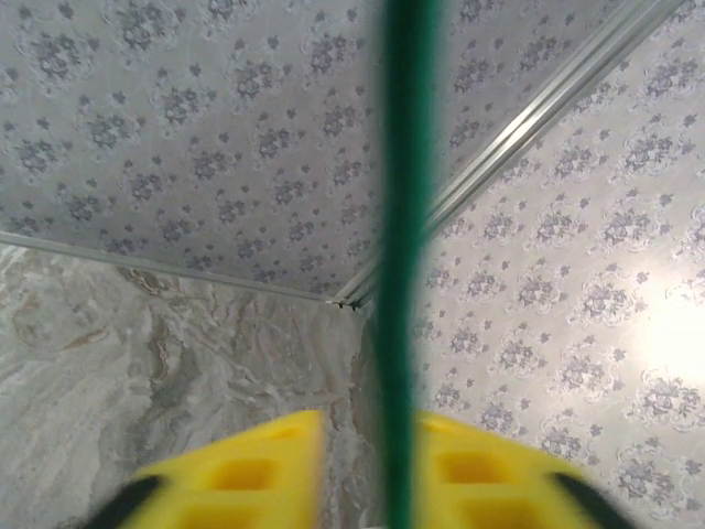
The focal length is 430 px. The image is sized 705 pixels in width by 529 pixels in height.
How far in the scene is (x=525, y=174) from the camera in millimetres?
607

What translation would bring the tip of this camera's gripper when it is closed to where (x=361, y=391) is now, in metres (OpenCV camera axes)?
(0.011, 0.165, 0.586)

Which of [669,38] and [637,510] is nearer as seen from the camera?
[637,510]

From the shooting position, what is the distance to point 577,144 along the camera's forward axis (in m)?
0.553

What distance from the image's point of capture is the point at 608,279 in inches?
19.28

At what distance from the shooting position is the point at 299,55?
46.7 centimetres

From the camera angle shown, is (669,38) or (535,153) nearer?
(669,38)

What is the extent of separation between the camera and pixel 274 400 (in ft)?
1.900

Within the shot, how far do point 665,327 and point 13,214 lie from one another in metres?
0.765

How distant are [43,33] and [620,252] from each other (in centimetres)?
63.1

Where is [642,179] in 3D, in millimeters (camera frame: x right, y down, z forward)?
(327, -97, 483)

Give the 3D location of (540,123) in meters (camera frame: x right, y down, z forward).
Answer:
(0.256, -0.193, 0.586)

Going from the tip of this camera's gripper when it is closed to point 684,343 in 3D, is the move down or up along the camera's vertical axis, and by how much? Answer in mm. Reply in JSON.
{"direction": "down", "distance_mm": 42}

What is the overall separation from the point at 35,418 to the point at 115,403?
0.070 meters

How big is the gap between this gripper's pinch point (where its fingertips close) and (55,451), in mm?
449

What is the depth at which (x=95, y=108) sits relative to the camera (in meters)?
0.458

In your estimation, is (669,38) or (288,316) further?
(288,316)

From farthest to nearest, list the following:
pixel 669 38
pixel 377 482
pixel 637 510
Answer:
pixel 377 482
pixel 669 38
pixel 637 510

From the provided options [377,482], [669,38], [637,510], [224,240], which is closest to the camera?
[637,510]

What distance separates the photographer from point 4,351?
1.422 ft

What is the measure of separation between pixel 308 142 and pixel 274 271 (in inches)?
10.63

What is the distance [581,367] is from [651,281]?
0.399 feet

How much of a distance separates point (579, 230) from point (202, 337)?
0.504 m

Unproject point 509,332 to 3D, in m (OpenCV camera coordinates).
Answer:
(0.209, 0.090, 0.577)

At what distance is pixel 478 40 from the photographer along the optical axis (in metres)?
0.501

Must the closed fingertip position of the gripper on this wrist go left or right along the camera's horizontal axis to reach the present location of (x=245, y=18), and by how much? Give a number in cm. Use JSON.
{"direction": "left", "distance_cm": 10.9}

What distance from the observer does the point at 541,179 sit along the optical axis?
0.586m
